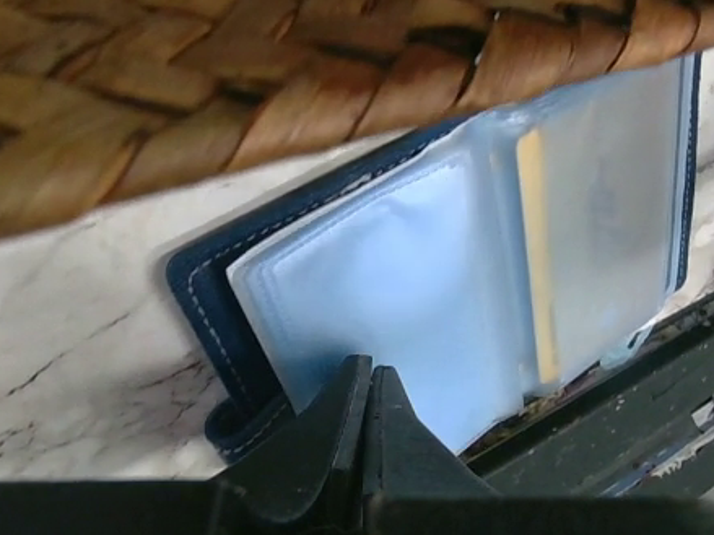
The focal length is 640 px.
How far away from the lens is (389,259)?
14.3 centimetres

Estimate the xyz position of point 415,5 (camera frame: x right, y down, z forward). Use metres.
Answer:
(0.006, -0.025, 0.063)

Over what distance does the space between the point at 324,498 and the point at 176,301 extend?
0.069 m

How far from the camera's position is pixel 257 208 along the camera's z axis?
0.432 ft

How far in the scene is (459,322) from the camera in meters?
0.163

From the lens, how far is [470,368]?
0.565ft

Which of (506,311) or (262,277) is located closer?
(262,277)

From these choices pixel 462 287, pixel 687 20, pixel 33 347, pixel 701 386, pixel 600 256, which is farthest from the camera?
pixel 701 386

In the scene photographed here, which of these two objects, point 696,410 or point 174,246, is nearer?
point 174,246

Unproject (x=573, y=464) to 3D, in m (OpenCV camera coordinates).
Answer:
(0.089, 0.081, 0.254)

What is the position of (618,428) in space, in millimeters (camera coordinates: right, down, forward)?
(111, 68, 261)

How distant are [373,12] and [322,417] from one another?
0.066 m

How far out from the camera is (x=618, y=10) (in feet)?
0.209

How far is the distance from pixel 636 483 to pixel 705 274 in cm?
10.8

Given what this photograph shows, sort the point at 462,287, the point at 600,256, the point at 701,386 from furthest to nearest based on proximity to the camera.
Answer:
the point at 701,386, the point at 600,256, the point at 462,287

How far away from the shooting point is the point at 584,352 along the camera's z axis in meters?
0.197

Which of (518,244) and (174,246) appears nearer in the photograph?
(174,246)

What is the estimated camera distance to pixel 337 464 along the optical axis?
0.085m

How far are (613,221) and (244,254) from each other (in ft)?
0.352

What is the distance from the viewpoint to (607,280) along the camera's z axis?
0.614 ft

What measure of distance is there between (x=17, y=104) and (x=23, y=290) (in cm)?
8.1

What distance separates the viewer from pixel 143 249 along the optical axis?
0.124 metres
